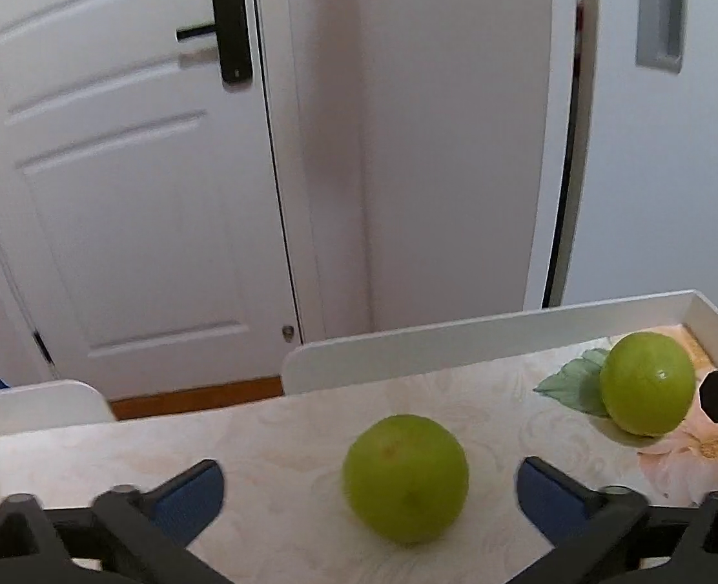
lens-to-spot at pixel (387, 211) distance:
87.8 cm
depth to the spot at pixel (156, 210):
106.8 cm
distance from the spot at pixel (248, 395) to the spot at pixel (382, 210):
73.1 cm
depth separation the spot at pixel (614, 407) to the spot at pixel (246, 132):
79.0 cm
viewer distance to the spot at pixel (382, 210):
91.7 cm
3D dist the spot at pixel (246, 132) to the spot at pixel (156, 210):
28.3 cm
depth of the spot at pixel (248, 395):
135.7 cm
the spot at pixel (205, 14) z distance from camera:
85.9 cm
